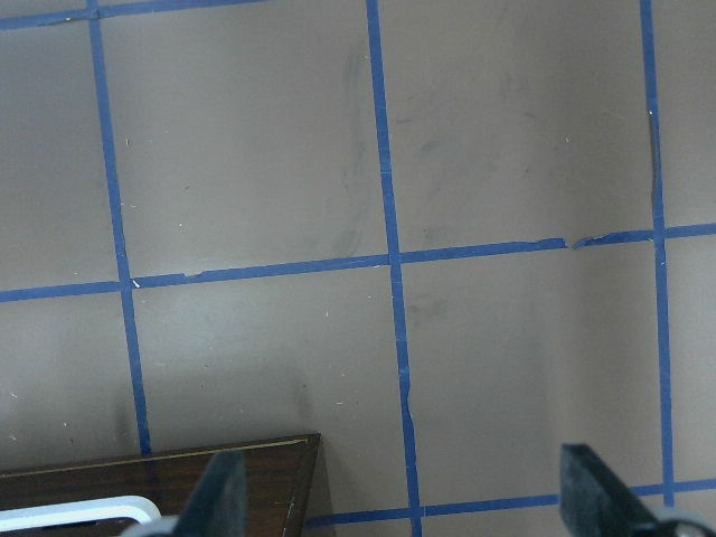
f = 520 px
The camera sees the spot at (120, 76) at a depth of 17.9 inches.
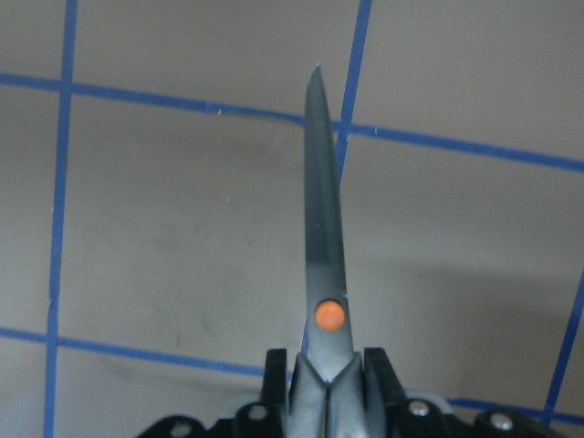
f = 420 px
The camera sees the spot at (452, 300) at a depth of 15.3 inches.
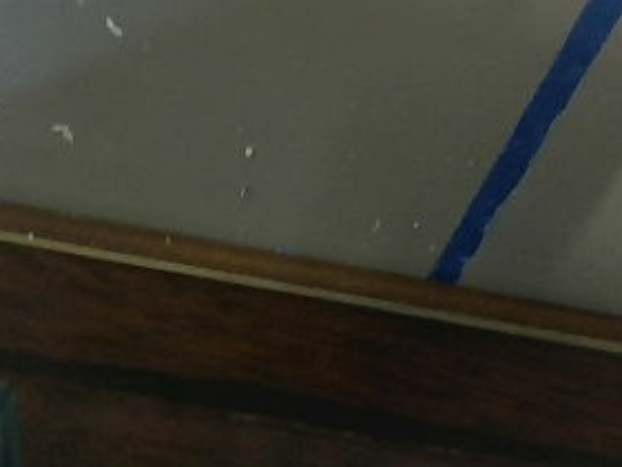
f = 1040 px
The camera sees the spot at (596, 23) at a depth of 10.3 inches.
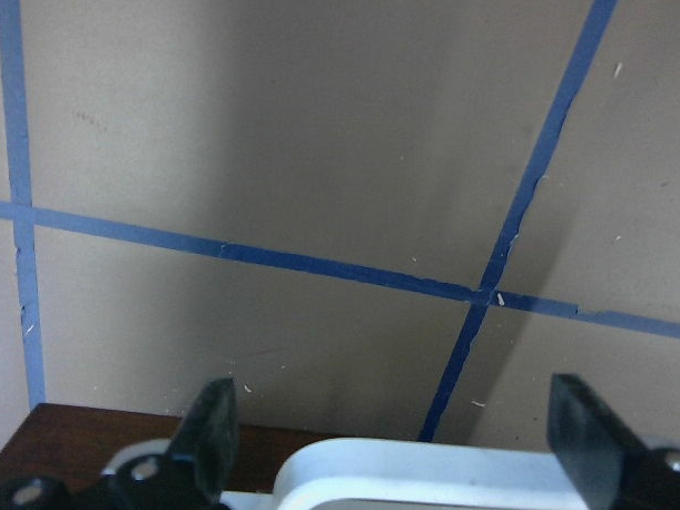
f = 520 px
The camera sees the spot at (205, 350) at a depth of 11.9 inches.
